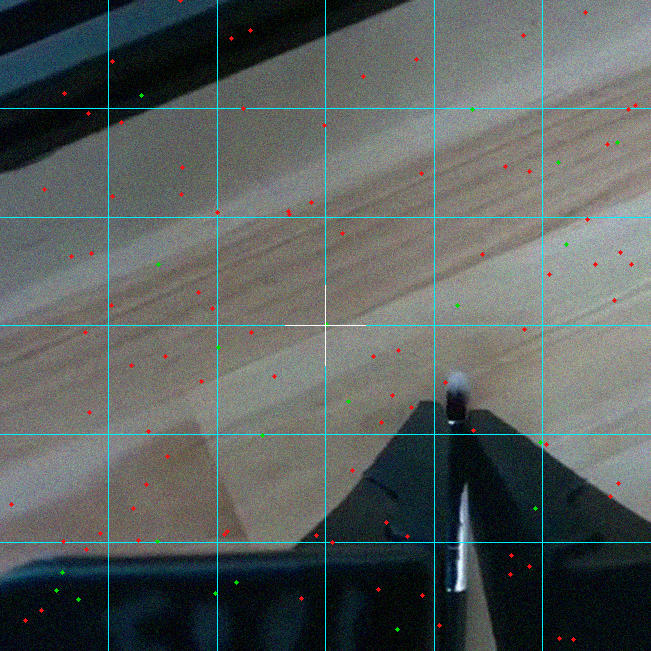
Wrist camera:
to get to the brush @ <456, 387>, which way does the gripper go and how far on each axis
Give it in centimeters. left 0.2 cm, then up 1.1 cm, then back 0.4 cm
